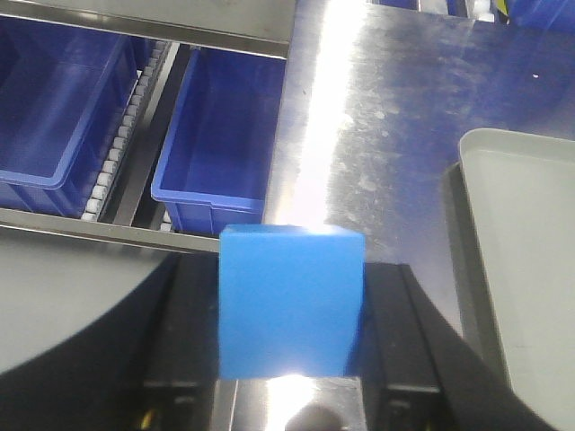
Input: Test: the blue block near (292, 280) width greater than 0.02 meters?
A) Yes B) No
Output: A
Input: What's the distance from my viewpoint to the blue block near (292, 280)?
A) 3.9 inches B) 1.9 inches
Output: A
